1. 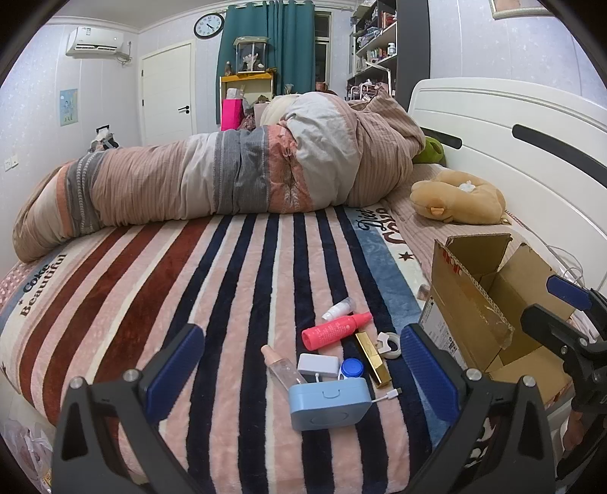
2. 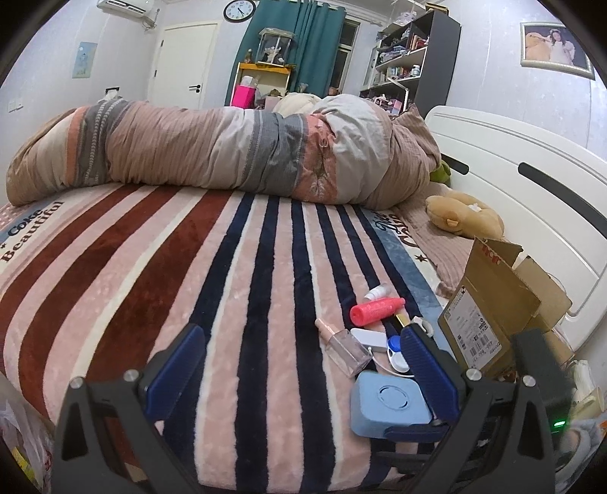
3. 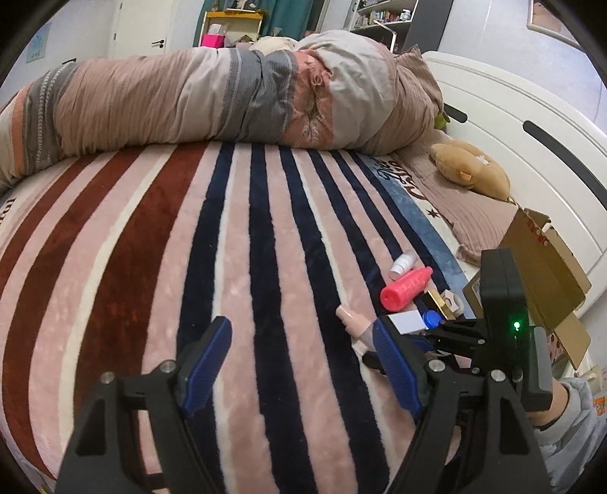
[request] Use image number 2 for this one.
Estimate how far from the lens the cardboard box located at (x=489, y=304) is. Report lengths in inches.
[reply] 9.5 in.
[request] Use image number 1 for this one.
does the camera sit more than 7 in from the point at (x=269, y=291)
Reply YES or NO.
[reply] YES.
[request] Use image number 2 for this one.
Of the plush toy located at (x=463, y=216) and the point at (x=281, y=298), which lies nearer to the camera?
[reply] The point at (x=281, y=298).
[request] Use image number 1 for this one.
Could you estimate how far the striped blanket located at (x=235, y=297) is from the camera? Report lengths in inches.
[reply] 15.6 in.
